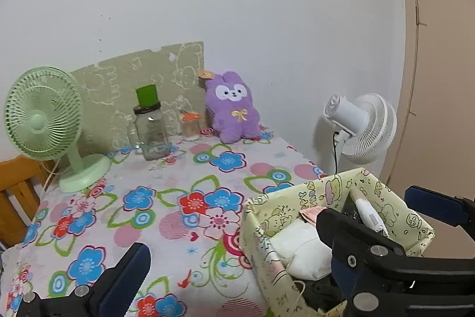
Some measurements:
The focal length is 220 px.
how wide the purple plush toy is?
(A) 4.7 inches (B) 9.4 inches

A

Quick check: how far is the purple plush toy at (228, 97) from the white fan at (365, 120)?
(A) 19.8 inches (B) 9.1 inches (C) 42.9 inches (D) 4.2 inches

A

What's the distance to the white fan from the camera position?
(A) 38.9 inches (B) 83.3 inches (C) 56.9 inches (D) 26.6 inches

D

